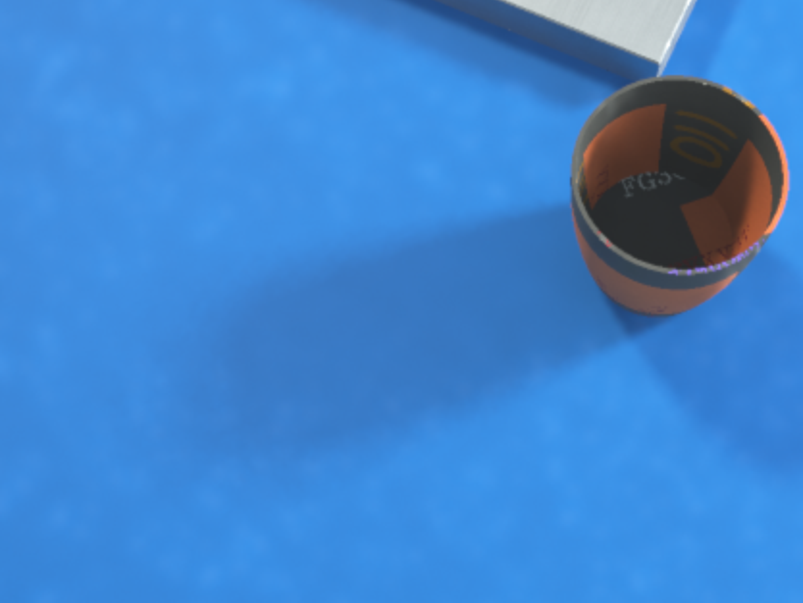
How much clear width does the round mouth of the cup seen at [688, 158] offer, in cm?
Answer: 4.5
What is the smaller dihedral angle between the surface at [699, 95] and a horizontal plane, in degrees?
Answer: 88
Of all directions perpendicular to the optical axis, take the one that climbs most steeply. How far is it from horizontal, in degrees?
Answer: 19
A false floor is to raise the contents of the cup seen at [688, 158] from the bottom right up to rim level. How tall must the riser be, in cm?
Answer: 4.1
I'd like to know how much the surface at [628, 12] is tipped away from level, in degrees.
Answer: 0
